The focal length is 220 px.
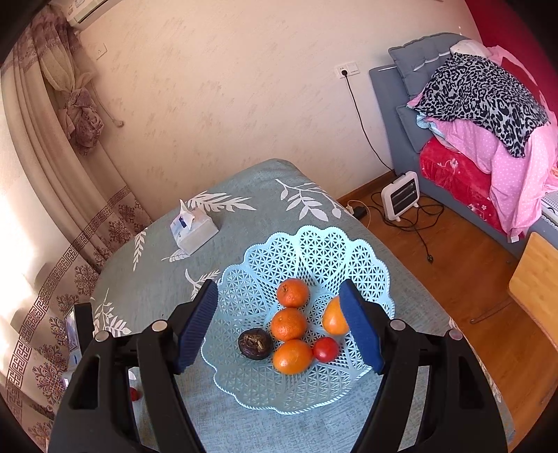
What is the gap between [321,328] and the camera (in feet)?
0.723

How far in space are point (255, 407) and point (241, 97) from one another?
1258 mm

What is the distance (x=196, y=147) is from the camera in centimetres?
109.5

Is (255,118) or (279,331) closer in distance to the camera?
(279,331)

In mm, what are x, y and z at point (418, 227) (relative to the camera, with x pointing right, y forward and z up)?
(849, 1084, 11)

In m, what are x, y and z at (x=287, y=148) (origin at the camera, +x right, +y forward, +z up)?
(0.067, 1.232, 0.484)

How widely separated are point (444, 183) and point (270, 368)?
133.1 cm

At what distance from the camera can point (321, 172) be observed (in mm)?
1365

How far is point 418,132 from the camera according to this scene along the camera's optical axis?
1.031m

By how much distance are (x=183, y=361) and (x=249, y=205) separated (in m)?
0.453

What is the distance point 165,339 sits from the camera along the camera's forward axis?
69mm

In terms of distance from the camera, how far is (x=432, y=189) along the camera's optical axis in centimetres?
111.3

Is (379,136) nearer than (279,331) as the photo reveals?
No

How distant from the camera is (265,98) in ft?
3.450

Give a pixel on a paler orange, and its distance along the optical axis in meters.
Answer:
(333, 319), 0.193 meters

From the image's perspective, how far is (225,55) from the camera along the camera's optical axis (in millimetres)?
863

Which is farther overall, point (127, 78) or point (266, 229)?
point (127, 78)

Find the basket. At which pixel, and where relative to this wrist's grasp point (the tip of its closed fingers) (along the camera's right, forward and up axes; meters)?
(244,386), offset (-0.034, 0.045, -0.125)

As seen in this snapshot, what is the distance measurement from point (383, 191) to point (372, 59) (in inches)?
37.25
